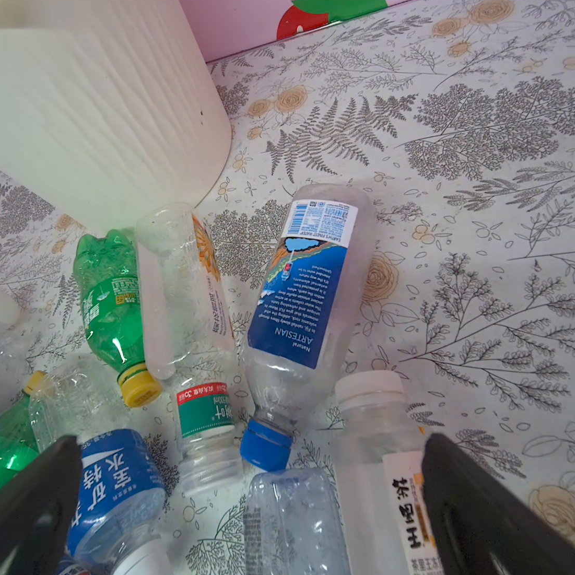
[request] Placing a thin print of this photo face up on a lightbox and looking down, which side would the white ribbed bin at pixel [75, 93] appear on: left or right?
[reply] Left
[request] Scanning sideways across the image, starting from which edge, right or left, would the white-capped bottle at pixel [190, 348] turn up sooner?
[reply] Left
